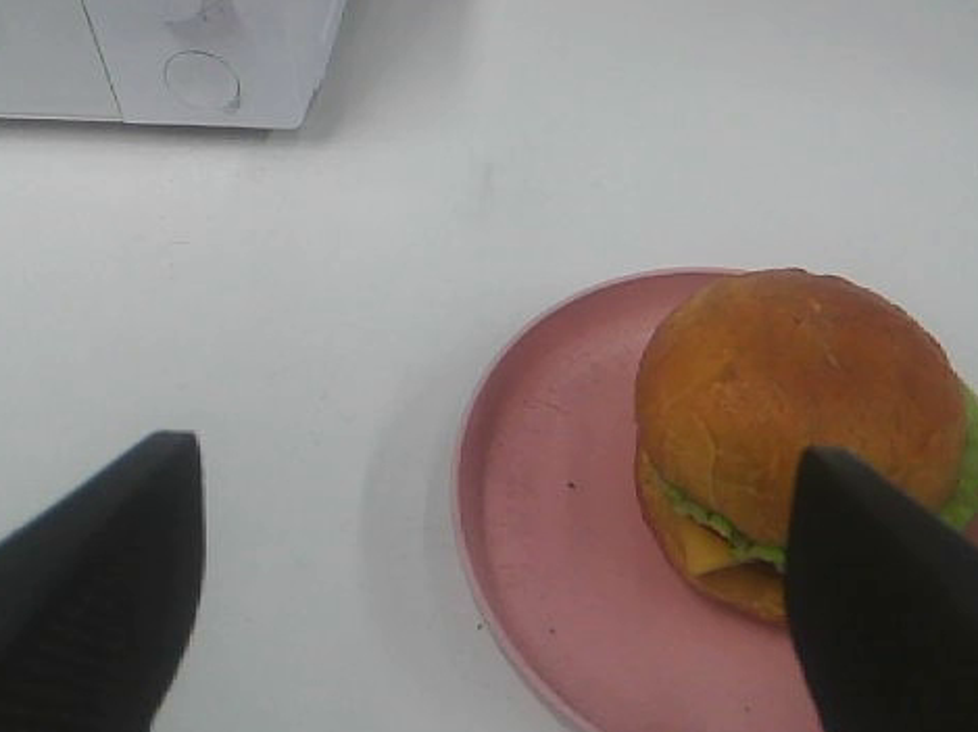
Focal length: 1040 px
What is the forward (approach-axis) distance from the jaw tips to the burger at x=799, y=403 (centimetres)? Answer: Approximately 16.2 centimetres.
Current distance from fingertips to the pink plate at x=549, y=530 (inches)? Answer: 10.7 inches in a straight line.
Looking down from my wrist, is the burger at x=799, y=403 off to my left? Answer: No
